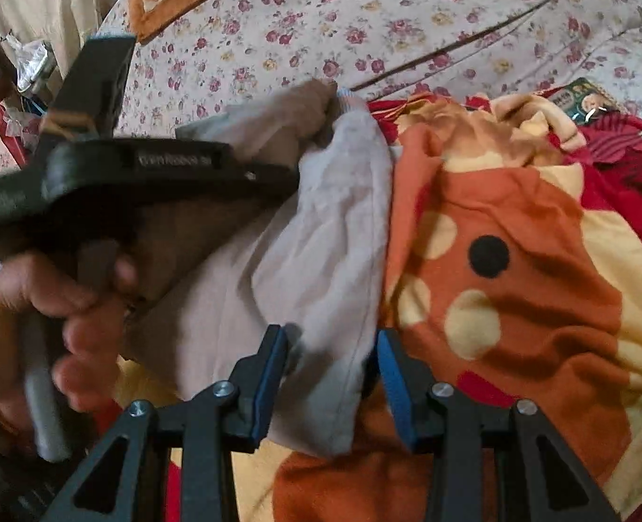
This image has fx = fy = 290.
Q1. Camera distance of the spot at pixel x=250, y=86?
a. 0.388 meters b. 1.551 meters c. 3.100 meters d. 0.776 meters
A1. a

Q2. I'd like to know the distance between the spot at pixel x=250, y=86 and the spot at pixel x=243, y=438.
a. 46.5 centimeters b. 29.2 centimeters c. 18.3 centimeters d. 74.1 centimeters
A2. a

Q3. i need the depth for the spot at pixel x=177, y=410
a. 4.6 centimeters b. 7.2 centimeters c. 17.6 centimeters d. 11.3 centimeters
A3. b

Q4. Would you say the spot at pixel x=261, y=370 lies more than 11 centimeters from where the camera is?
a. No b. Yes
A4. a

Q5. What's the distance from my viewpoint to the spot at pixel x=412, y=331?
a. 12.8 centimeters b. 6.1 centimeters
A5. a

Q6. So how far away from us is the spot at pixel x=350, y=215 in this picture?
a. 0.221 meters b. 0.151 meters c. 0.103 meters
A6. b

